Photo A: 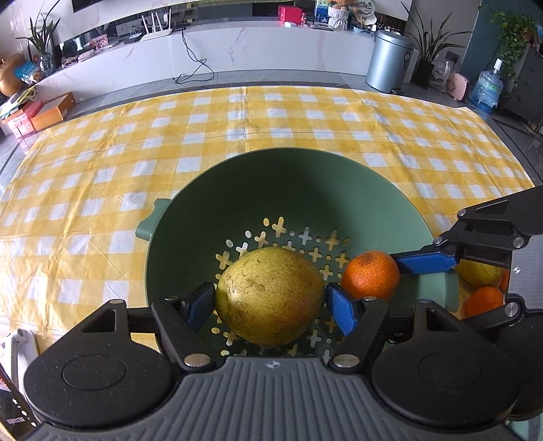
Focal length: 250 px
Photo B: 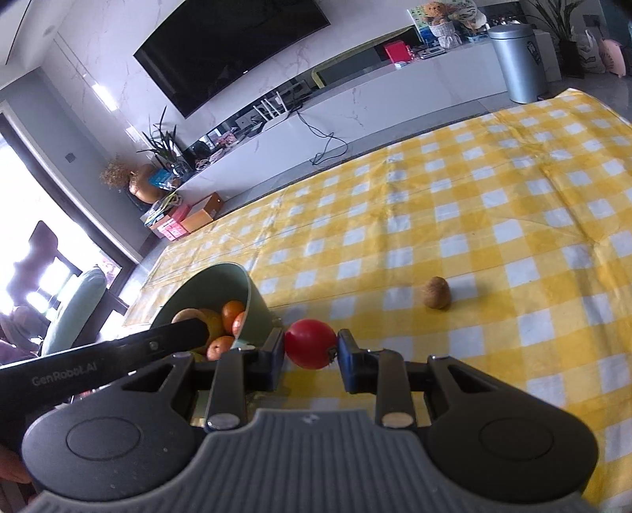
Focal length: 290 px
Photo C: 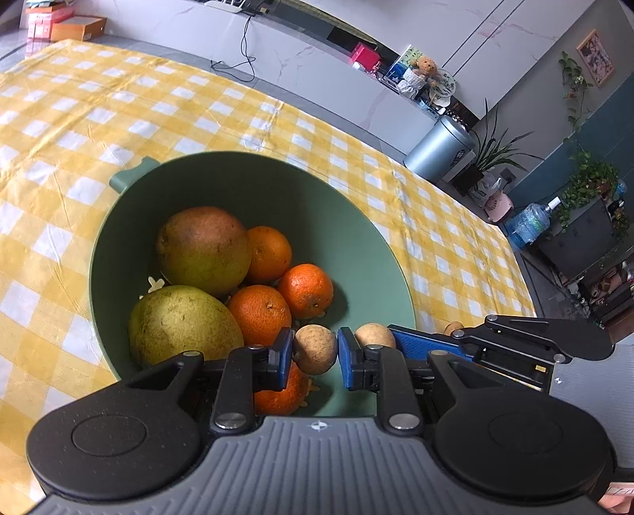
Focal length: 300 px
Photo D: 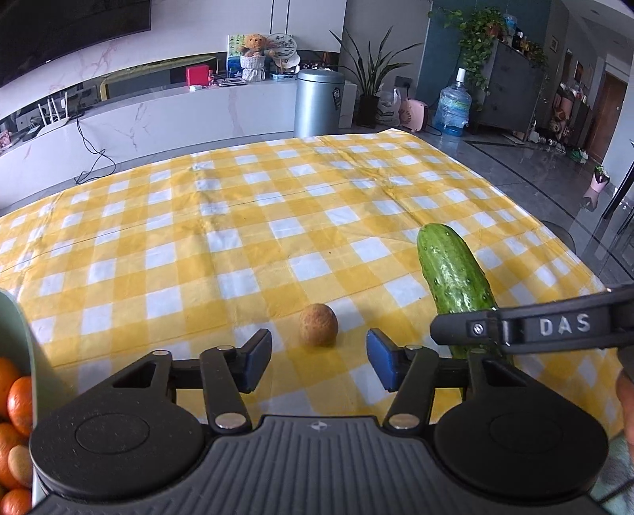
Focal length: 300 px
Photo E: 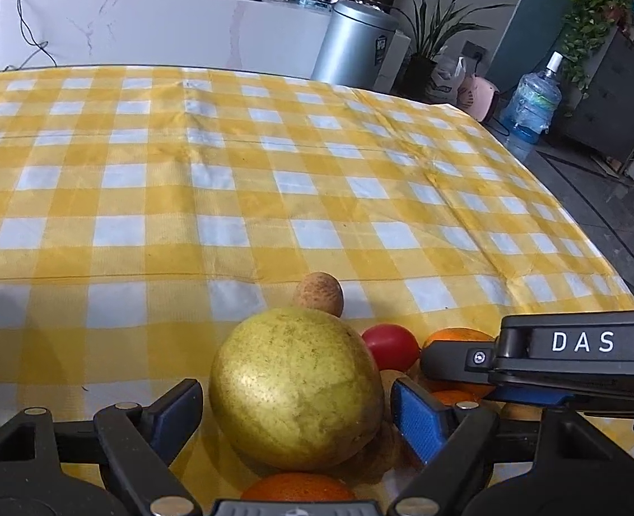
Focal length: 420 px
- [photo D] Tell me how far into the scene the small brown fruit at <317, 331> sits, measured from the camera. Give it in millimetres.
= 186
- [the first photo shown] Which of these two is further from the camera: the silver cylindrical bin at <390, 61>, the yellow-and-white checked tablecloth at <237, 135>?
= silver cylindrical bin
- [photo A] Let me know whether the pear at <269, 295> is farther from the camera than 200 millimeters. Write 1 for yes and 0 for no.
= 0
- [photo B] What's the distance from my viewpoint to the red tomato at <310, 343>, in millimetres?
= 133
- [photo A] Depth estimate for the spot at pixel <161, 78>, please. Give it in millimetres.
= 1312
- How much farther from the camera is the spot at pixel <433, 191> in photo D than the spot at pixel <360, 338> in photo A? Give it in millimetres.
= 311
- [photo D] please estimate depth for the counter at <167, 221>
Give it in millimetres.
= 281
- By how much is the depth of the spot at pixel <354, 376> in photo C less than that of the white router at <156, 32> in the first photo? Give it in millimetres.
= 1032
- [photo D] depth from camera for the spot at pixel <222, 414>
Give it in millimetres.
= 62
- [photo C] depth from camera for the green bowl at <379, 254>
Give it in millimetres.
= 224
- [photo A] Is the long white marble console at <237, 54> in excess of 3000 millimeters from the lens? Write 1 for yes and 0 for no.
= 0
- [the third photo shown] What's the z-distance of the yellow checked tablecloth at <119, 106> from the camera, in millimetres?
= 261
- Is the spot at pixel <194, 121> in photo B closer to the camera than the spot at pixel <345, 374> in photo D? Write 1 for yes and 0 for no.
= 0
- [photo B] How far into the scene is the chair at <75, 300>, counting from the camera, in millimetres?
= 810
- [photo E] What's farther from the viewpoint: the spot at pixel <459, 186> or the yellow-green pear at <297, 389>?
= spot at pixel <459, 186>
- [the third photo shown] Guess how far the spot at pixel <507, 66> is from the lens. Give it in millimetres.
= 1339
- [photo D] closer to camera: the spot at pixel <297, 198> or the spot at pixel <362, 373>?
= spot at pixel <362, 373>
